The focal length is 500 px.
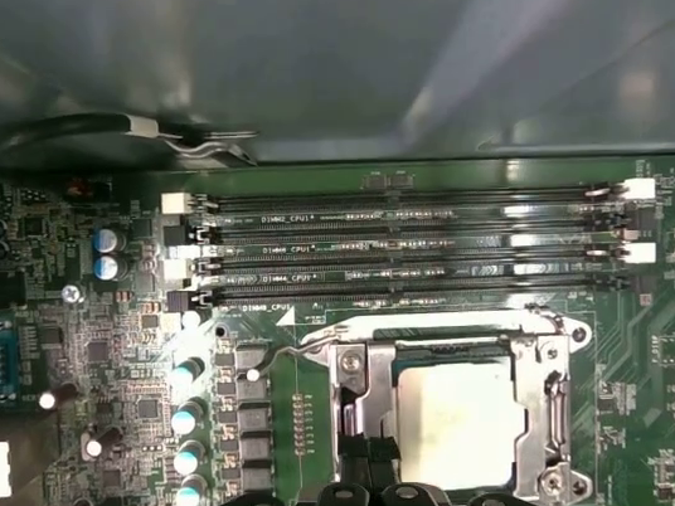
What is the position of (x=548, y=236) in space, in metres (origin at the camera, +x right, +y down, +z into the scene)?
(0.075, -0.006, 0.176)

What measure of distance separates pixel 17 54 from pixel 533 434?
7.08 inches

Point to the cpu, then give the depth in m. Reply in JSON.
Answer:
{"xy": [457, 428], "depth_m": 0.170}

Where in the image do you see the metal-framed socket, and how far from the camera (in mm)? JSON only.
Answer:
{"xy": [357, 380], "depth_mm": 173}

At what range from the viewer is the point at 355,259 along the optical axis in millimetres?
175

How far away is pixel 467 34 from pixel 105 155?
0.117 m

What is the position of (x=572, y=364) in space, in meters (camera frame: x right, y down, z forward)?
(0.086, 0.041, 0.180)

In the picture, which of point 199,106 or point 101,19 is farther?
point 199,106

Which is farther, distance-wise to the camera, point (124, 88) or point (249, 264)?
point (249, 264)

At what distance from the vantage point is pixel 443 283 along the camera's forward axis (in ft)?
0.578

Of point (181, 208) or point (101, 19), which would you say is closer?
point (101, 19)

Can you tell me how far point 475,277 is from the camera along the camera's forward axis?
0.176 metres

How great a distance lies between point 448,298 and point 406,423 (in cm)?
4.6

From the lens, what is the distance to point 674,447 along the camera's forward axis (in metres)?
0.181

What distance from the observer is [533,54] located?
0.294 ft

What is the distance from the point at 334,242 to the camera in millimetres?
174

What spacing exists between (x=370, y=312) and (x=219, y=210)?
0.208 feet

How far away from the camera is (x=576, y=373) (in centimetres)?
18.0

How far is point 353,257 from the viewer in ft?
0.574
